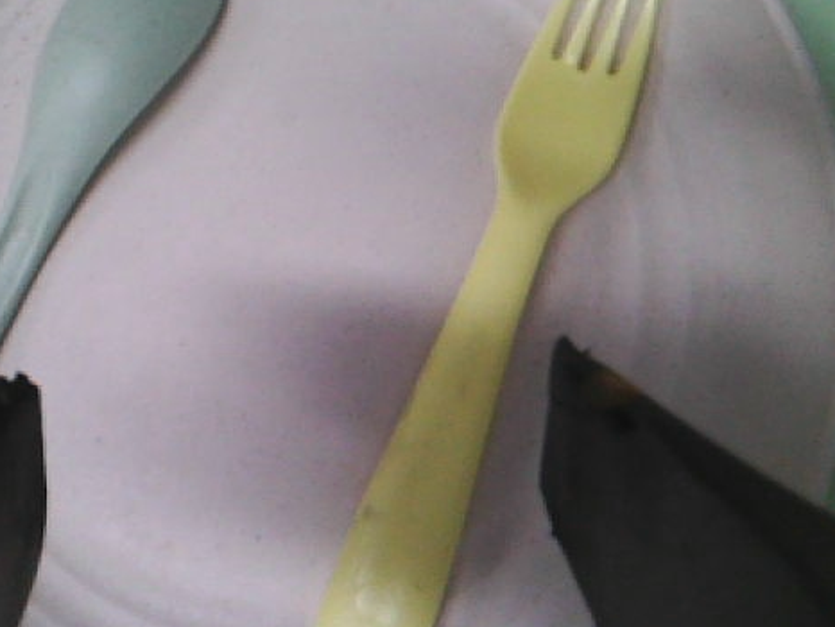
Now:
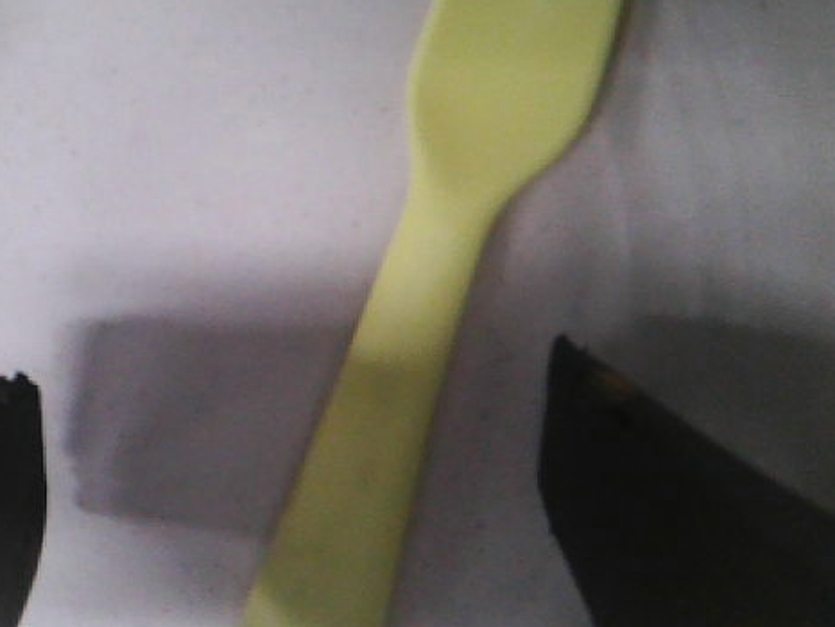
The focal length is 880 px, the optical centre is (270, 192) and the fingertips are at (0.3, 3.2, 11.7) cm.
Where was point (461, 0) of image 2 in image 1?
[533, 82]
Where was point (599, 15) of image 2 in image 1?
[623, 96]
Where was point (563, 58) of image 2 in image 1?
[599, 123]
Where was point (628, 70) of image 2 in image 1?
[642, 136]
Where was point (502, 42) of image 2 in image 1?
[559, 110]
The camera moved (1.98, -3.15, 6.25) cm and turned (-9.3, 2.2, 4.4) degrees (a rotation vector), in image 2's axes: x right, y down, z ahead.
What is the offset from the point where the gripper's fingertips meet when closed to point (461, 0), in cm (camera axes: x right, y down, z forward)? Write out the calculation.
Same point in image 1: (533, 82)
Lens distortion: small
With the camera's turn undone = (533, 82) rotated by (9.3, -2.2, -4.4) degrees = (490, -85)
Parallax in y = -85 − 0 = -85 px
Pixels from centre = -85 − 192 = -277 px
Depth = (focal length × move down − pixels from centre × move ahead) ÷ parallax = (880 × (-3.15) − (-277) × 6.25) ÷ (-85) = (-2772 − (-1731.25)) ÷ (-85) = -1040.75 ÷ (-85) = 12.2 cm
Right of the camera = (x − centre x) × depth ÷ focal length = (461 − 270) × 12.2 ÷ 880 = 2.6 cm
Down from the camera = (y − centre y) × depth ÷ focal length = (0 − 192) × 12.2 ÷ 880 = -2.7 cm
From the fingertips = (right, down, depth) − fingertips = (2.6, -2.7, 12.2) − (0.3, 3.2, 11.7) = (2.3, -5.9, 0.5) cm
If I closed now, would that point be between the fingertips? no
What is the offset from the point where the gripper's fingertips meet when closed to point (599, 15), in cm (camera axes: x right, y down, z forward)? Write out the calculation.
Same point in image 1: (623, 96)
Lens distortion: small
With the camera's turn undone = (623, 96) rotated by (9.3, -2.2, -4.4) degrees = (581, -76)
Parallax in y = -76 − 15 = -91 px
Pixels from centre = -76 − 192 = -268 px
Depth = (focal length × move down − pixels from centre × move ahead) ÷ parallax = (880 × (-3.15) − (-268) × 6.25) ÷ (-91) = (-2772 − (-1675)) ÷ (-91) = -1097 ÷ (-91) = 12.1 cm
Right of the camera = (x − centre x) × depth ÷ focal length = (599 − 270) × 12.1 ÷ 880 = 4.5 cm
Down from the camera = (y − centre y) × depth ÷ focal length = (15 − 192) × 12.1 ÷ 880 = -2.4 cm
From the fingertips = (right, down, depth) − fingertips = (4.5, -2.4, 12.1) − (0.3, 3.2, 11.7) = (4.2, -5.6, 0.4) cm
If I closed now, would that point be between the fingertips? no
